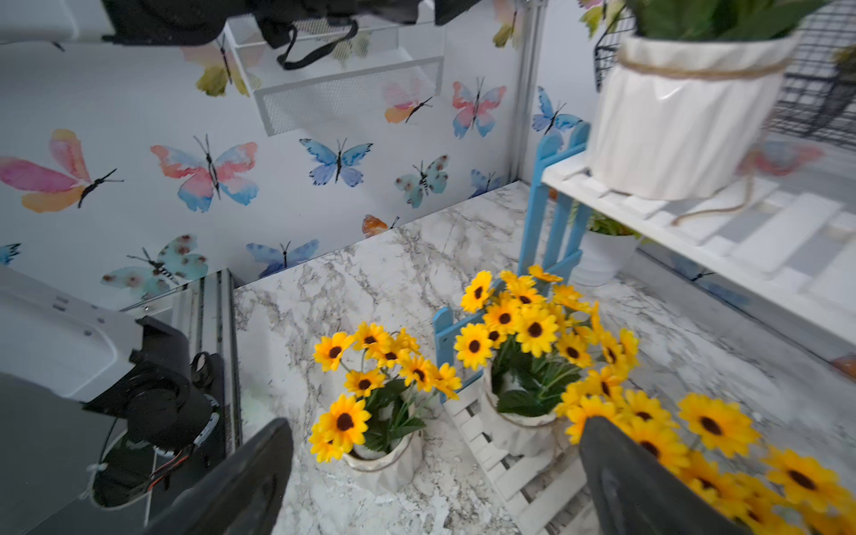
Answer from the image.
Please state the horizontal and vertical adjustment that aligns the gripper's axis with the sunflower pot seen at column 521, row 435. It's 9 cm right and 18 cm down in the gripper's frame.
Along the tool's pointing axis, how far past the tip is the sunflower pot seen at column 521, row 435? Around 13 cm forward.
